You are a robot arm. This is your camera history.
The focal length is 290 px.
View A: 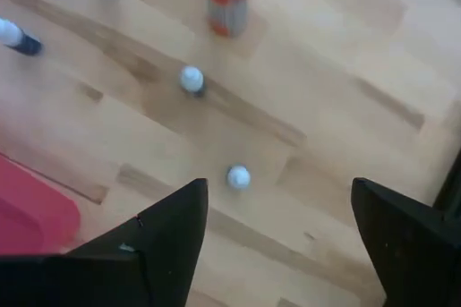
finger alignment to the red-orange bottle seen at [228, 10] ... 1 inch left, 3 inches up
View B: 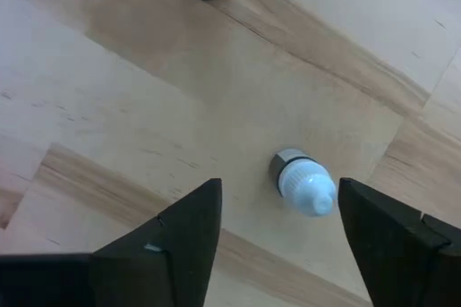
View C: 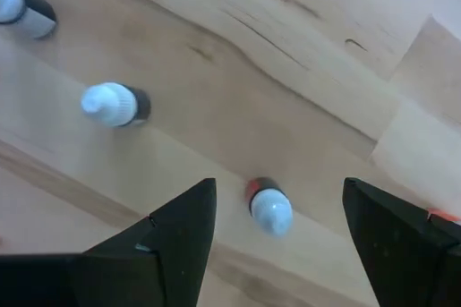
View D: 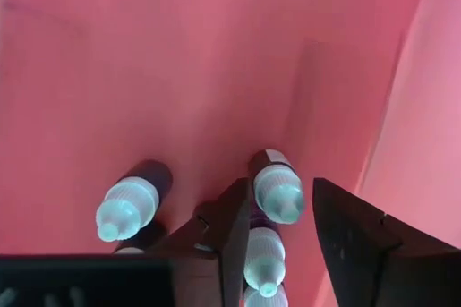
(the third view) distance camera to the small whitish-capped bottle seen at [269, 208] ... 5 inches
